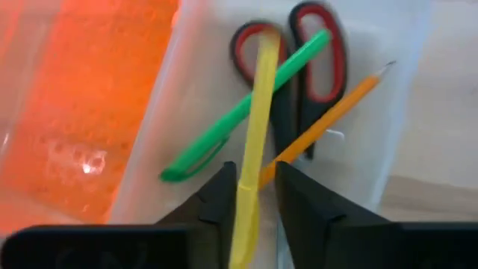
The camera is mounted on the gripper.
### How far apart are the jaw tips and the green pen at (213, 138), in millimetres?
Approximately 60 mm.

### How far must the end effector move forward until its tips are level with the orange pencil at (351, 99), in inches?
Estimated 1.8 in.

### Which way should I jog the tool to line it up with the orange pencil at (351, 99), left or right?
Right, as far as I can tell.

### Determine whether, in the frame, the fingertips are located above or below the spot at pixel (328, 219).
The fingertips appear above the spot at pixel (328, 219) in the frame.

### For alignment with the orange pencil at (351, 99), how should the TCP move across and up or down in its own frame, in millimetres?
Move 57 mm right and 25 mm up.

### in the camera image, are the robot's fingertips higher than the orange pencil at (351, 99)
No.

